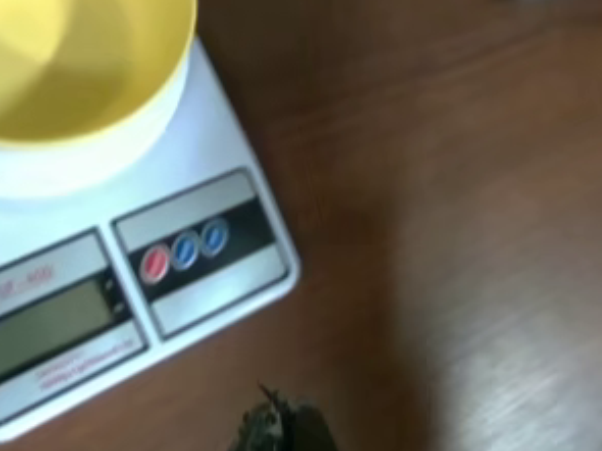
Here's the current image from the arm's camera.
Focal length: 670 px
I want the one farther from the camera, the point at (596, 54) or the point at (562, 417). The point at (596, 54)
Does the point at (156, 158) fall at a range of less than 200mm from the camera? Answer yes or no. No
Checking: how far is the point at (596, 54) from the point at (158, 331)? 348mm
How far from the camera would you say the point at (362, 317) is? 338mm
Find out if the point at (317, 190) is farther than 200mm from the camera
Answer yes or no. Yes
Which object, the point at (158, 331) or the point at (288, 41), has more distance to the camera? The point at (288, 41)
